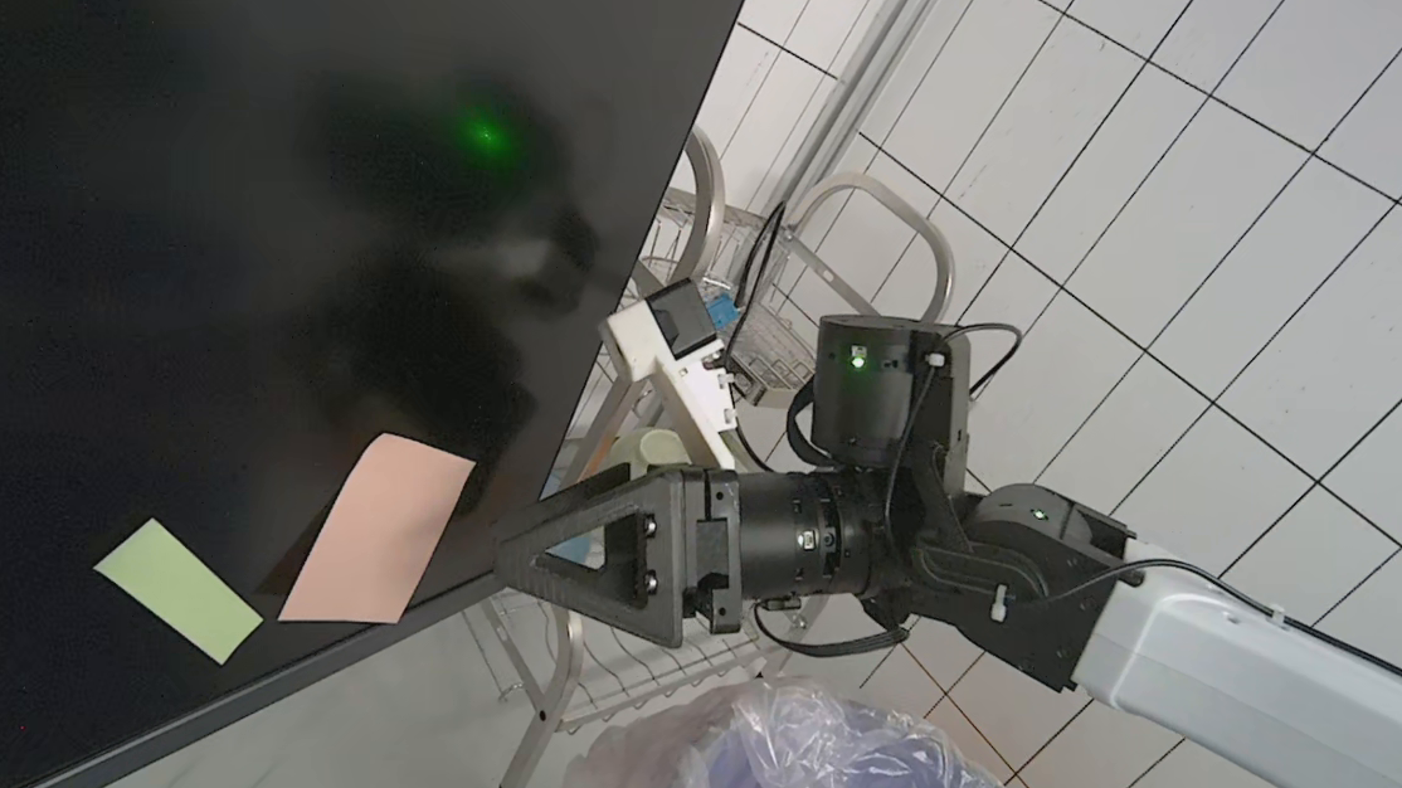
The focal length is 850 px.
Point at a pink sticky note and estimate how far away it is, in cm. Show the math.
Pixel: (373, 551)
Edge pixels: (338, 619), (425, 444)
Size in the image = √((425 - 338)² + (619 - 444)²) = 195 px
Real size ≈ 7.9 cm
Depth = focal length · real size / size in the image = 850 · 7.9 / 195 = 34.4 cm
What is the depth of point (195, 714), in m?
0.313
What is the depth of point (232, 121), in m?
0.214
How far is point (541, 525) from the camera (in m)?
0.323
